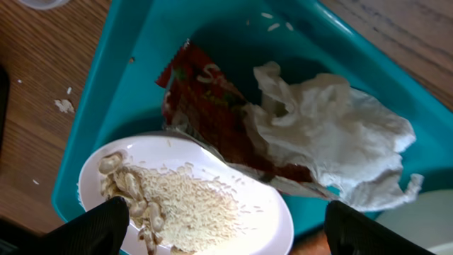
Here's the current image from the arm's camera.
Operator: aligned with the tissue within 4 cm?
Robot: No
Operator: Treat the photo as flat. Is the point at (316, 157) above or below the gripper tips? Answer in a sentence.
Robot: In the photo, the point at (316, 157) is above the gripper tips.
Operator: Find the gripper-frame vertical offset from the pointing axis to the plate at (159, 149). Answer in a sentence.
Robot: The gripper's vertical error to the plate at (159, 149), expressed in its own frame, is 2.2 cm down.
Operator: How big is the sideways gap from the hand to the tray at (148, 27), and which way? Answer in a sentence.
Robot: Taken left-right from the claw, the tray is located 4.6 cm to the left.
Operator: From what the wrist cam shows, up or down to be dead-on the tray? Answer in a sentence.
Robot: Aiming the end effector at the tray requires, in the camera image, a move up.
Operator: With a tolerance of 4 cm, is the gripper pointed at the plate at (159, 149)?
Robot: No
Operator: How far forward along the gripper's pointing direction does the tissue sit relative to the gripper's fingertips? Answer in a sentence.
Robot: The remaining forward travel before the fingers are even with the tissue is 2.3 cm.
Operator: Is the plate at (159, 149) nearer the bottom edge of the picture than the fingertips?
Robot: No.
